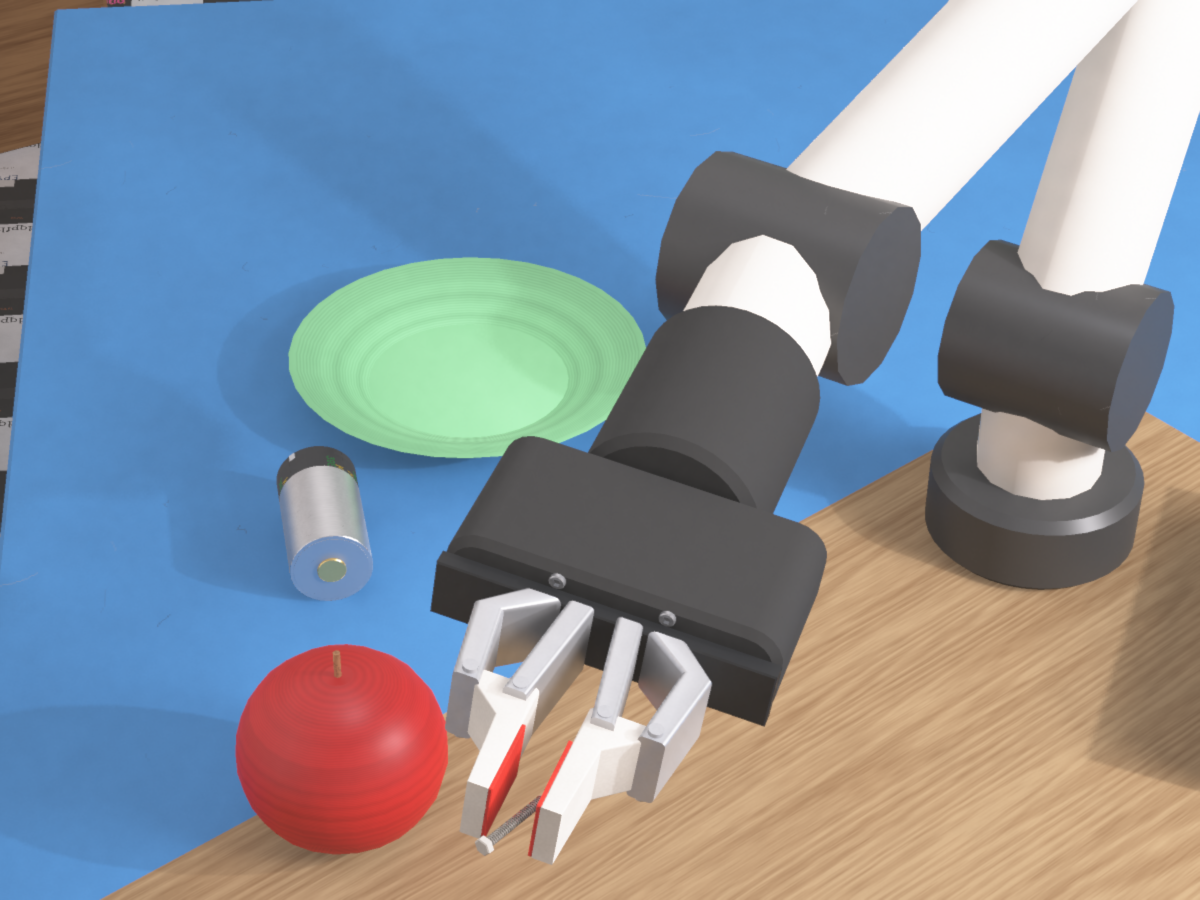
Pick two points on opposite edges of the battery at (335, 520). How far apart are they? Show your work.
Physical size: about 3.2 cm
Edge pixels: (284, 530), (363, 515)
Size in the image = sqrt((363 - 284)^2 + (530 - 515)^2) = 80 px
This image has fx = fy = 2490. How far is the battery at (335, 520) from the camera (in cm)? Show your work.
Depth = focal length * physical size / size in the image = 2490 * 3.2 / 80 = 99.6 cm
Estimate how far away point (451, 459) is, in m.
1.071
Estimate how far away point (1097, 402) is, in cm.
94.5
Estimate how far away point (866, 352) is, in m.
0.874
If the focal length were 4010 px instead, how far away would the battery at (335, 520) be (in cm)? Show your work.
Depth = focal length * physical size / size in the image = 4010 * 3.2 / 80 = 160.4 cm
